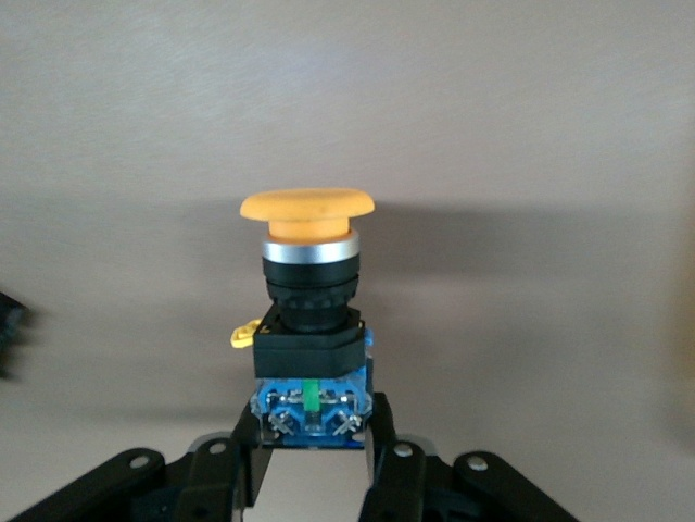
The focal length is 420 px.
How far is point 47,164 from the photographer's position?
0.175 m

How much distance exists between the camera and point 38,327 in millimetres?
192

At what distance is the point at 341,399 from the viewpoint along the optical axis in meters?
0.126

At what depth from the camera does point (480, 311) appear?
7.57 inches

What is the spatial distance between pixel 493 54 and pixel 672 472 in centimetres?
22.4

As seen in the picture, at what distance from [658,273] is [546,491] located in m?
0.123

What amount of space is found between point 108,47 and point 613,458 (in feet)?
0.978

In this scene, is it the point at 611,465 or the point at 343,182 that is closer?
the point at 343,182

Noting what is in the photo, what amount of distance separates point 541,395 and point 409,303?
0.265 ft

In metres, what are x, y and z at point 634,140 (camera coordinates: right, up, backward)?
(0.120, 0.051, -0.175)

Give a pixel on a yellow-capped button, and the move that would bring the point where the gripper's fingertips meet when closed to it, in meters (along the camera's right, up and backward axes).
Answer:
(308, 315), offset (-0.001, 0.045, 0.045)

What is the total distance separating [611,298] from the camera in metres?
0.191

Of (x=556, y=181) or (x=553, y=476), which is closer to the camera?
(x=556, y=181)

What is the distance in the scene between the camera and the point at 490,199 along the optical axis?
0.180 metres

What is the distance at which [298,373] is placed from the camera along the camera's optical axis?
0.398ft

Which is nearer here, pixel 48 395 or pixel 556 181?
pixel 556 181

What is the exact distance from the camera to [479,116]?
17.2cm

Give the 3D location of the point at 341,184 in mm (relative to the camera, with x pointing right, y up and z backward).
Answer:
(-4, 33, -178)
